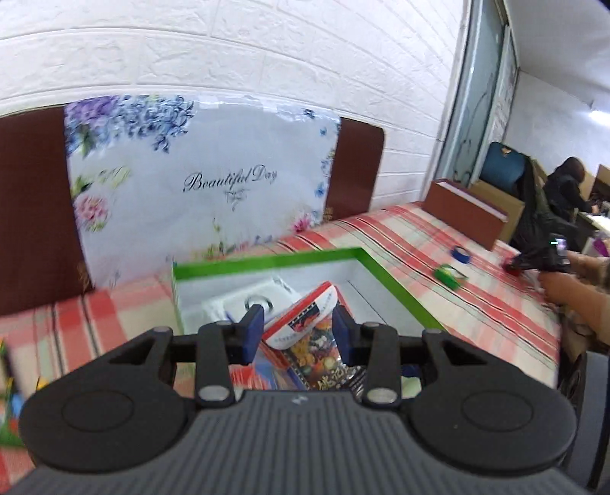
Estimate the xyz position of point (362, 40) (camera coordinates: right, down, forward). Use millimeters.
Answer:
(140, -441, 487)

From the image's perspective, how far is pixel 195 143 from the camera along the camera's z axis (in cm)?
34.7

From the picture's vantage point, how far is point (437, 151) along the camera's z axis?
1.025 m

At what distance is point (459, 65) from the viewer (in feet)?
2.808

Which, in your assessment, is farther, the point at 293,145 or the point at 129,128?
the point at 293,145

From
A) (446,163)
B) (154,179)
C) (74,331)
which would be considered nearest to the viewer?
(74,331)

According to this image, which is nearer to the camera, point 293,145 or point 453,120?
point 293,145

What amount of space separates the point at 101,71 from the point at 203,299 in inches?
12.08

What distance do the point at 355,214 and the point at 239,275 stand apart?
1.520ft

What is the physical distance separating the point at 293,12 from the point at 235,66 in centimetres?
15.0

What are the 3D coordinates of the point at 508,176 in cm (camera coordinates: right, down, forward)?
(147.0, -48.4, 154.6)

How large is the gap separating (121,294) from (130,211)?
11.2cm

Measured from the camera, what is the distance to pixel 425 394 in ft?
0.185

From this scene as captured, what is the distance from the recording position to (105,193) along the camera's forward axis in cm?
28.4

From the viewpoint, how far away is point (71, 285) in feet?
0.970

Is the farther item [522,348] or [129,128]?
[522,348]

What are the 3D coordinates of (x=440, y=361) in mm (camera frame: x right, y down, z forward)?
(43, 35, 72)

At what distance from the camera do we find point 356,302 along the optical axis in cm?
42.1

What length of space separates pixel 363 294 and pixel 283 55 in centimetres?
40.6

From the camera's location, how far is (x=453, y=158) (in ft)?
3.705

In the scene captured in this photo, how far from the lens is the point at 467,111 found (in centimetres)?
107.2

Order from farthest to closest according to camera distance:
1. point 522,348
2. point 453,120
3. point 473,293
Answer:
point 453,120, point 473,293, point 522,348

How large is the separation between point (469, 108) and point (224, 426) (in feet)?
4.943
